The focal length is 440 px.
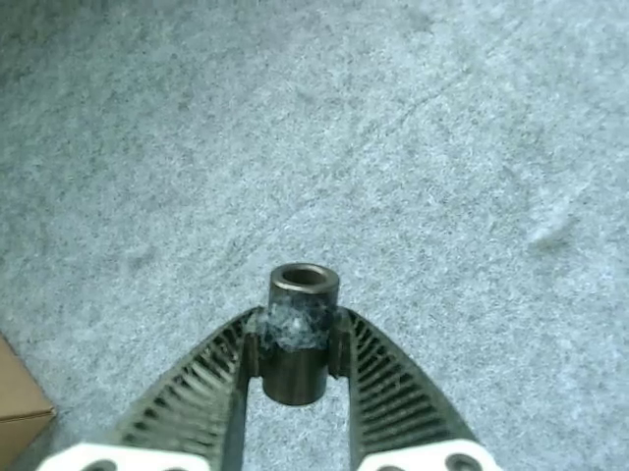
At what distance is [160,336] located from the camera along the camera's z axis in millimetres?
228

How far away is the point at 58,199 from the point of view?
26.3 cm

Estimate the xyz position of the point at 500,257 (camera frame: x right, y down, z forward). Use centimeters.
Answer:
(8.1, 1.0, 20.5)

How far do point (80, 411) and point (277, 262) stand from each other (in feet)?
0.414

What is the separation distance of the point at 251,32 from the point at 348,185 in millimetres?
118

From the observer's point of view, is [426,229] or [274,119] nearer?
[426,229]

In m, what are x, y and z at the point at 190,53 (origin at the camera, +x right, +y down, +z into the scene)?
(-0.083, -0.111, 0.272)

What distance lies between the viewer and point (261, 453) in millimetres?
203

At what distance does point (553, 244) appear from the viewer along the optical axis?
0.202 meters

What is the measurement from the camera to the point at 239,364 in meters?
0.101

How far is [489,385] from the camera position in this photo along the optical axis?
19.2 centimetres

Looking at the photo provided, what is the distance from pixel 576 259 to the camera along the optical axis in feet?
0.650

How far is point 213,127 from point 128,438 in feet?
0.666

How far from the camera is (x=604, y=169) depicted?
20.6 cm

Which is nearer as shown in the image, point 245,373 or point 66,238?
point 245,373

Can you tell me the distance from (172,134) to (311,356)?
0.192 m

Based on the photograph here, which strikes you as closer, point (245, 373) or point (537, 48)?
point (245, 373)

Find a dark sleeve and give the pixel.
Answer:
(306, 285)
